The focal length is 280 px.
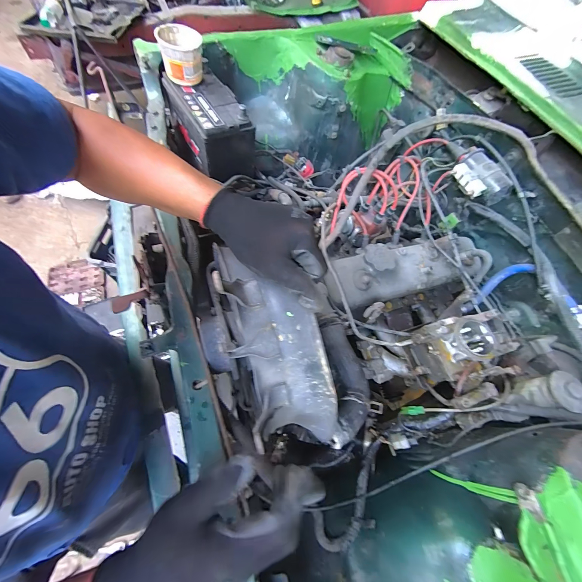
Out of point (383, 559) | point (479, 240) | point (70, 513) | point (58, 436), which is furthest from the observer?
point (479, 240)

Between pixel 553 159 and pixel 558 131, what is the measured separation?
3.09 inches

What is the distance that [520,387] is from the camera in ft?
1.579

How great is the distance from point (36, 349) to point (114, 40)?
1833 mm

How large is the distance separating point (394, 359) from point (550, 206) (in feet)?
1.316

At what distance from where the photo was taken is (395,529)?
465mm

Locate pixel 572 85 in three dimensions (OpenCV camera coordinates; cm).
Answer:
(56.6, -41.3, 55.6)

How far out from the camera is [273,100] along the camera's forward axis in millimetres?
804

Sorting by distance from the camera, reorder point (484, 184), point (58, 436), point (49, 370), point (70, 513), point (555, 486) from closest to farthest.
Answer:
point (49, 370) < point (58, 436) < point (70, 513) < point (555, 486) < point (484, 184)

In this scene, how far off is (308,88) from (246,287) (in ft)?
2.234

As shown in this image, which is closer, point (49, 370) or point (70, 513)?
point (49, 370)

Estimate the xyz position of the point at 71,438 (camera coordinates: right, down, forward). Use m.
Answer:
(-0.218, 0.147, 0.275)

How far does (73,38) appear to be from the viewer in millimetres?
1335

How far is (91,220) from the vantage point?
1.765 m

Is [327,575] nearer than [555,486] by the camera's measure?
No

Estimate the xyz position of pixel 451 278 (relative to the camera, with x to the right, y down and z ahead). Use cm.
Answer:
(34.6, -2.6, 59.8)

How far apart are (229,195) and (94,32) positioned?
187.4cm

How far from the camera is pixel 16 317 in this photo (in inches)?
7.90

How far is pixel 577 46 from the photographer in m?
0.585

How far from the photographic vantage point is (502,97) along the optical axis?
0.649 metres

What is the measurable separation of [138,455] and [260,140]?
0.826 m

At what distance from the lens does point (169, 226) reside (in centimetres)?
47.4

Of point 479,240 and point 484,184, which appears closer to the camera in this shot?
point 484,184
